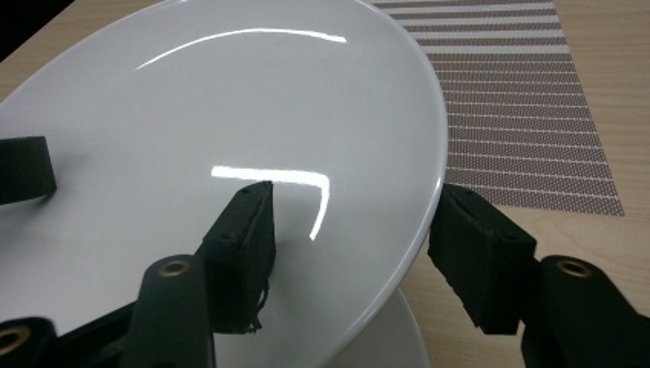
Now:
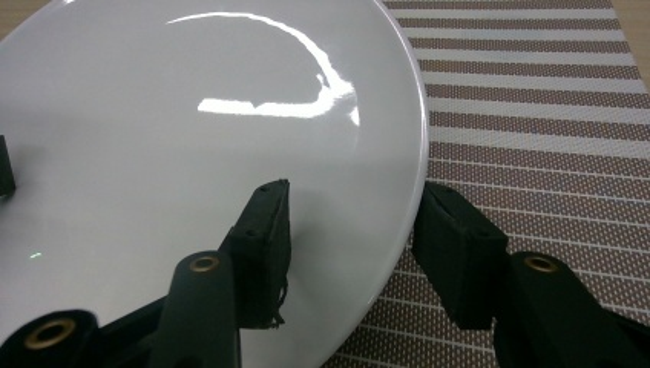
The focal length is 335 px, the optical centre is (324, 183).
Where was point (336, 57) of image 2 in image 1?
out of view
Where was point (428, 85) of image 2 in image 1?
[421, 25]
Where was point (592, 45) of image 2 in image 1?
out of view
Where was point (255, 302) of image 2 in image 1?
on the gripper
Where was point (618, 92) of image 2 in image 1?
[541, 23]
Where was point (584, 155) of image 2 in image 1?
[517, 54]
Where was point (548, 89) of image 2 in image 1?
[498, 23]
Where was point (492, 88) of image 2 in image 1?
[463, 24]
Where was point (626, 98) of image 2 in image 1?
[545, 25]
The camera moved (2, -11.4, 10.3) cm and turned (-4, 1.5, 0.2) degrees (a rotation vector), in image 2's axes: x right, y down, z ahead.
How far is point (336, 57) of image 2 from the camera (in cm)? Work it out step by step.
Same point in image 1: out of view, so can't triangulate
Depth ≈ 13.2 cm
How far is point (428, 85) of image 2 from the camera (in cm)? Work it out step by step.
Same point in image 1: (421, 25)
Lens distortion: small
Corrected for the turn = (421, 25) rotated by (4, -1.5, -0.2) degrees = (414, -4)
Disparity in y = -4 - 85 = -89 px
Pixels from centre = -4 - 183 = -187 px
Depth = (focal length * move down - pixels from centre * move ahead) / disparity = (335 * (-11.4) - (-187) * 10.3) / (-89) = (-3819 - (-1926.1)) / (-89) = -1892.9 / (-89) = 21.3 cm
